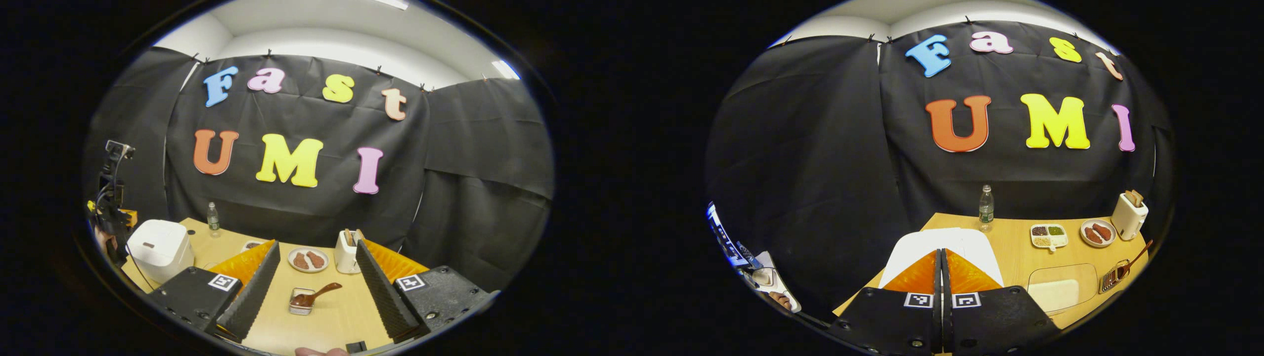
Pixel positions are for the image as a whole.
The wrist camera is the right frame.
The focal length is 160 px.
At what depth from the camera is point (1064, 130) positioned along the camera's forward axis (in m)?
0.530

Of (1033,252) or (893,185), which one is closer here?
(1033,252)

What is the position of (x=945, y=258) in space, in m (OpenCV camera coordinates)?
(-0.002, 0.079, 0.120)

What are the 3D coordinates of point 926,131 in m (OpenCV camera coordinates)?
(-0.105, -0.264, 0.754)

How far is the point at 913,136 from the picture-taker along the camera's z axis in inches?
30.26

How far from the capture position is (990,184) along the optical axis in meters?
0.690

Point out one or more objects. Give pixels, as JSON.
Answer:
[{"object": "rice cooker", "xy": [967, 244]}]

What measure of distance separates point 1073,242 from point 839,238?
3.274 ft

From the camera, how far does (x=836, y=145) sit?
0.567 meters

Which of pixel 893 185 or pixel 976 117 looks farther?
pixel 893 185

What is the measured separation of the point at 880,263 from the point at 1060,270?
91.5 centimetres

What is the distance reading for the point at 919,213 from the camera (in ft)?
2.741

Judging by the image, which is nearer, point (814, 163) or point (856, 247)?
point (814, 163)

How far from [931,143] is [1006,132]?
35.5 cm

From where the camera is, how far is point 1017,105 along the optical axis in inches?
23.00

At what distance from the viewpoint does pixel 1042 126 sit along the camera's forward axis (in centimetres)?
56.7

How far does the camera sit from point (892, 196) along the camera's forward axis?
84.3 cm

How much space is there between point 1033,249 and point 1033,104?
65.9cm
